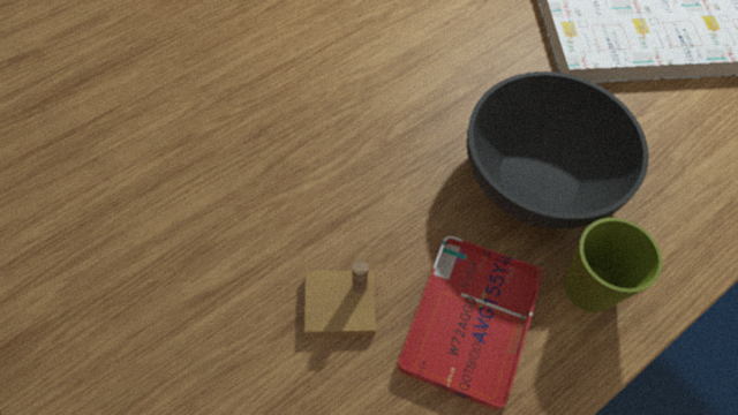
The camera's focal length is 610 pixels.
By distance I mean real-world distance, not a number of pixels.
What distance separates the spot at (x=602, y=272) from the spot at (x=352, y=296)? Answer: 0.24 m.
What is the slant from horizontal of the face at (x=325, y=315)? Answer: 0 degrees.
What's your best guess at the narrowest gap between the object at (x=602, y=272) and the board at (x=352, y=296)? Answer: 0.18 m.
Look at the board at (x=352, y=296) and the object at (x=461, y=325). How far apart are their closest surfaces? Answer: 0.03 m.
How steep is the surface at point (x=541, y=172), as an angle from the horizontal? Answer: 0 degrees.
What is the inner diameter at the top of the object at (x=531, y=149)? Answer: 0.16 m.
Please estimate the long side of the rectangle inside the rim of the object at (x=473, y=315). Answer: 0.13 m.
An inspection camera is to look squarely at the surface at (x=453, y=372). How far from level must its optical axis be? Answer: 90 degrees.
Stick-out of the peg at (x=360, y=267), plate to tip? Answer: 0.04 m.
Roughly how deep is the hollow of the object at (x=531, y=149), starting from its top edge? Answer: 0.06 m.
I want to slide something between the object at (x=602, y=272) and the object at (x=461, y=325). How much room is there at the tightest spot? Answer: 0.02 m.
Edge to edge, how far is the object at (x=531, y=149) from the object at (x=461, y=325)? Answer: 0.04 m.
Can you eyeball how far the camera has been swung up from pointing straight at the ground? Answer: 29 degrees.
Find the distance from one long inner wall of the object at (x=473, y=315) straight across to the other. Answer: 0.09 m.
